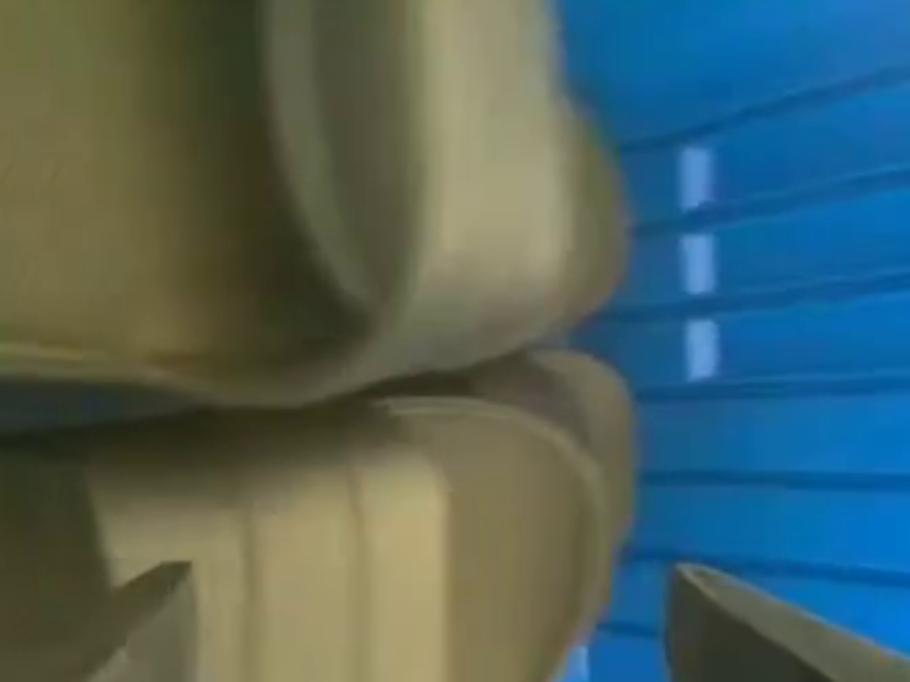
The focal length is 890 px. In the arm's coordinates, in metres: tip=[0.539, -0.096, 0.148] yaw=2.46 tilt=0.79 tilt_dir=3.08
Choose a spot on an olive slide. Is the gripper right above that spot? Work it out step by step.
Olive slide: pixel (295, 620)
Where the gripper would land: (192, 600)
Gap right in the image ≈ 0.023 m
Gap up in the image ≈ -0.005 m
Image right, in the arm's axes = (cos(yaw), sin(yaw)) = (cos(2.46), sin(2.46)) = (-0.777, 0.630)
Image up, in the arm's axes = (-sin(yaw), cos(yaw)) = (-0.630, -0.777)
Move = gap right × image right + gap up × image up = 0.023 × (-0.777, 0.630) + (-0.005) × (-0.630, -0.777) = (-0.015, 0.018) m
New position = tip + move = (0.539, -0.096) + (-0.015, 0.018) = (0.524, -0.078) m
Distance to move = √((-0.015)² + 0.018²) = 0.023 m
Lined up (within 0.02 m)? 0.023 ≥ 0.02, so no
